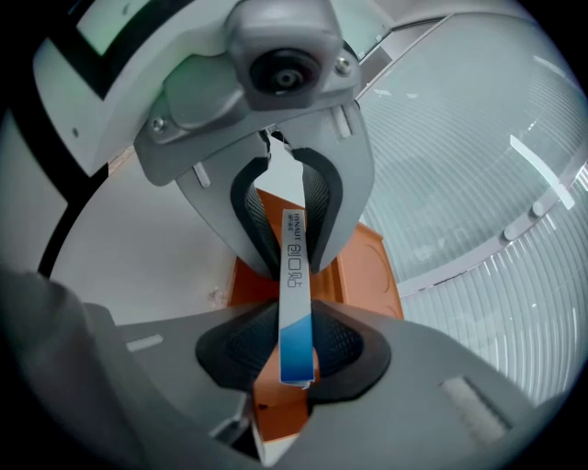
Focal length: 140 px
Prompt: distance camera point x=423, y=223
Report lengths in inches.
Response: Point x=423, y=223 sits 12.1 in from the camera.

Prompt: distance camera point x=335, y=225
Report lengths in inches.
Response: Point x=335, y=225 sits 3.6 in from the camera.

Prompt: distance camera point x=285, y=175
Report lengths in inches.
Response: Point x=285, y=175 sits 12.3 in from the camera.

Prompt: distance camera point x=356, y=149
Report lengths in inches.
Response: Point x=356, y=149 sits 2.5 in from the camera.

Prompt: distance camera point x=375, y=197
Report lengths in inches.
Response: Point x=375, y=197 sits 18.6 in from the camera.

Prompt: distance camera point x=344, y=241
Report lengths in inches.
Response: Point x=344, y=241 sits 4.0 in from the camera.

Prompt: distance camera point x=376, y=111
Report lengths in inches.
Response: The distance from the camera to point x=376, y=111 is 21.1 in.

